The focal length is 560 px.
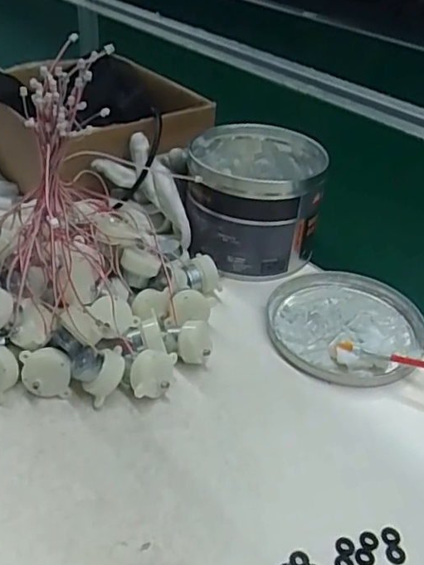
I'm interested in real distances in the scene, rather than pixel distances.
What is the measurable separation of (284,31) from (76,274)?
141.8cm

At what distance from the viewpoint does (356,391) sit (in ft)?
1.372

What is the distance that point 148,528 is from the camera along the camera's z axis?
1.070 feet

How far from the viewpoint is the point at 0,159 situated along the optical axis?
0.626 metres

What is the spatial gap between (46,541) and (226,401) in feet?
0.485

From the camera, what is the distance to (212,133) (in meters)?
0.549

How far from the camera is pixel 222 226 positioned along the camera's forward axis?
50.2 centimetres

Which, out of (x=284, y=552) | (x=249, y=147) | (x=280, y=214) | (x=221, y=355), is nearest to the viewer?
(x=284, y=552)

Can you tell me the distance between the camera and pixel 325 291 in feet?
1.651

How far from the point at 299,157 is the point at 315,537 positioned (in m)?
0.363

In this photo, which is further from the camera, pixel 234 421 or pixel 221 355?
pixel 221 355

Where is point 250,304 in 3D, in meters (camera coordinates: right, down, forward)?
(0.033, 0.019, 0.487)

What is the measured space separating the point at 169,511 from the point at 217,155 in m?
0.354

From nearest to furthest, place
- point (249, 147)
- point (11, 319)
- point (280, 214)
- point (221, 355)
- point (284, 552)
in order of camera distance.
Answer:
point (284, 552)
point (11, 319)
point (221, 355)
point (280, 214)
point (249, 147)

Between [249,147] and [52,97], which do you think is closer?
[52,97]

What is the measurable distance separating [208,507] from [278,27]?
1533 millimetres

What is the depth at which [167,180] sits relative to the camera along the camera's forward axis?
19.95 inches

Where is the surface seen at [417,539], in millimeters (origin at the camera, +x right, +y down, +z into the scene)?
(119, 149, 329)

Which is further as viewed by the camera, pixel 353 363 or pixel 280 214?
pixel 280 214

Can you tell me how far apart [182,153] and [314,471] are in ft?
1.000

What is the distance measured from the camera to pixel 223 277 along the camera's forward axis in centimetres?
51.9

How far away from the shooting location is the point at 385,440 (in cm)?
38.9

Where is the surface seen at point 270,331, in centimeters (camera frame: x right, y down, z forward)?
(4.8, 4.0, 46.2)
